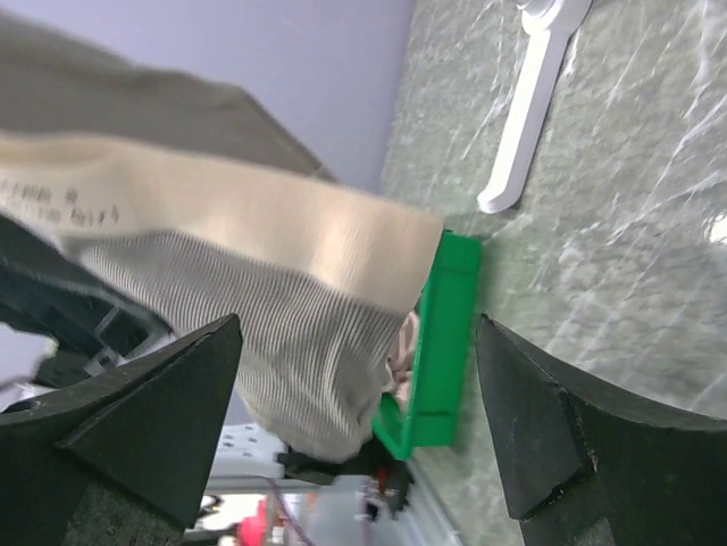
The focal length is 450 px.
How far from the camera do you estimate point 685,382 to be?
0.815ft

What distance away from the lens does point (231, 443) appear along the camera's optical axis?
0.56m

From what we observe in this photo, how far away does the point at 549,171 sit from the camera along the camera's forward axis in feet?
1.26

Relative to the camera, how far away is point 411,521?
21.10 inches

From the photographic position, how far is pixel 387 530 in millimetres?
597

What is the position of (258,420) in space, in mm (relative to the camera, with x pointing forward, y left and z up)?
(188, 48, -63)

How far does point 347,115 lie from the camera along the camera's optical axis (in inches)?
31.92

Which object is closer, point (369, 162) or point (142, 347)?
point (142, 347)

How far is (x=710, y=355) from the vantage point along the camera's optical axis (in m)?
0.24

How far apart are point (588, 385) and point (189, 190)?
0.14 m

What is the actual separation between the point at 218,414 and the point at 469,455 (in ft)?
1.22

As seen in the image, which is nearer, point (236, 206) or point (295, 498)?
point (236, 206)

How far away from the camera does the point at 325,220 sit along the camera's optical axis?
0.15 m

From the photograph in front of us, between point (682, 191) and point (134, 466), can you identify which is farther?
point (682, 191)

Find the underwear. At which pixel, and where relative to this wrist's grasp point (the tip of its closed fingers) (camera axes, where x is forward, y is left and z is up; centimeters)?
[262,308], offset (1.5, 3.5, 0.4)

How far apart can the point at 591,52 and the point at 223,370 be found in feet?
1.22

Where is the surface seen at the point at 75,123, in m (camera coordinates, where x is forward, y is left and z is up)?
(0.166, 0.111, 0.055)

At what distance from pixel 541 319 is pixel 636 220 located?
11.0 cm
